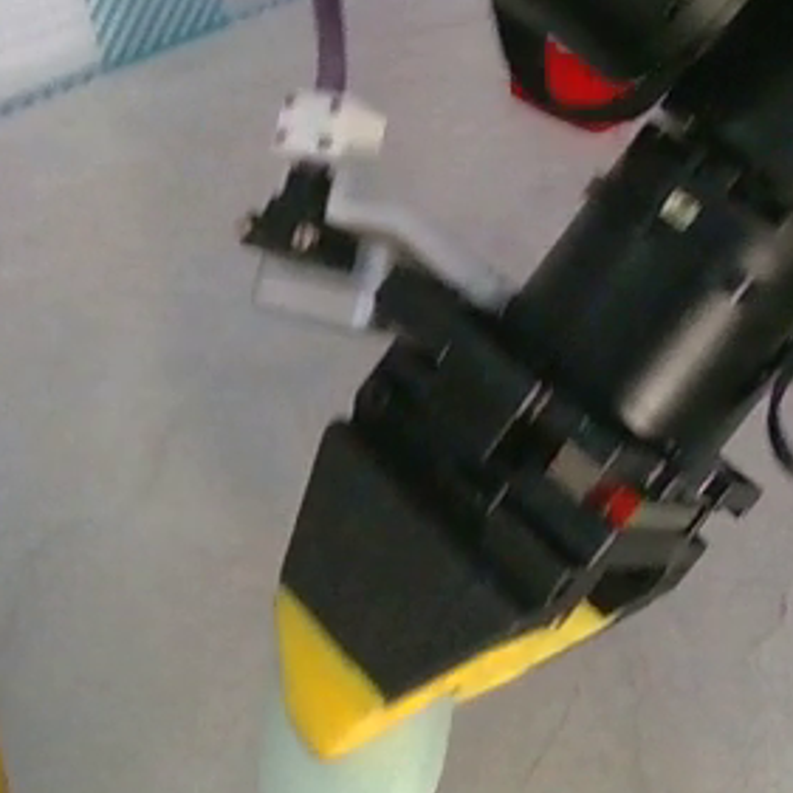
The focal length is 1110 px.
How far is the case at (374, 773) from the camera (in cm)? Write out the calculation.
Actual span ≈ 4.5 cm
Endpoints: (258, 766), (441, 778)
Span in the image = √((441 - 258)² + (778 - 766)²) = 183 px
Depth = focal length · actual span / span in the image = 1110 · 4.5 / 183 = 27.3 cm
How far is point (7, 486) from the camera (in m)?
0.382
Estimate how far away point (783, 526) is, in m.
0.378
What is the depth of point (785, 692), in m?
0.330
